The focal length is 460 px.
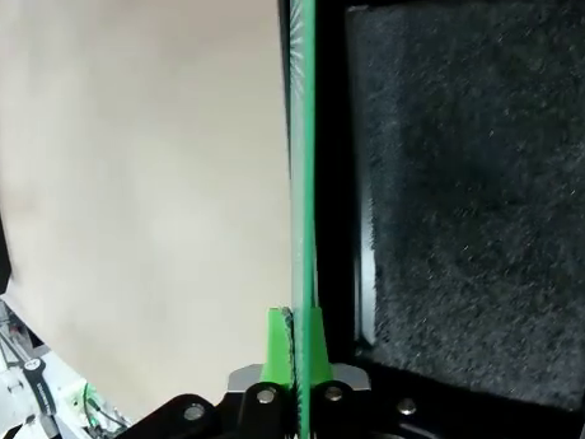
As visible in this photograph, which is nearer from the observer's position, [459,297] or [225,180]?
[459,297]

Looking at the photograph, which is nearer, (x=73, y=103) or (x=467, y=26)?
(x=467, y=26)

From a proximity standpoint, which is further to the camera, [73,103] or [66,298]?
[66,298]

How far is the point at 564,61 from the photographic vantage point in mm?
123

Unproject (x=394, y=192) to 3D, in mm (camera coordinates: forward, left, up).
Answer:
(182, -42, 11)

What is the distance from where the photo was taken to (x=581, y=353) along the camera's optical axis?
13.9cm

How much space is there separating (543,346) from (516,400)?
2.9cm

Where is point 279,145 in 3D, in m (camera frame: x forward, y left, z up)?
(0.225, 0.007, 0.037)

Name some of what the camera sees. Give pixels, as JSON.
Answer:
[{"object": "PCB", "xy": [305, 149]}]

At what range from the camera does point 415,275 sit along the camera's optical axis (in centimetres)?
18.4

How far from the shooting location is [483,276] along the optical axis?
162mm

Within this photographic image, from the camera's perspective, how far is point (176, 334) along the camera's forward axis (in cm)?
33.4

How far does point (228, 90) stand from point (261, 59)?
30 millimetres

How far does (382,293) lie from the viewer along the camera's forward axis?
0.197 meters

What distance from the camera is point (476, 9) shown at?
0.453 ft

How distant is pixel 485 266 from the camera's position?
0.162 meters

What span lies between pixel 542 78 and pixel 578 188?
0.038m

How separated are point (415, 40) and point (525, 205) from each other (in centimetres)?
7.3
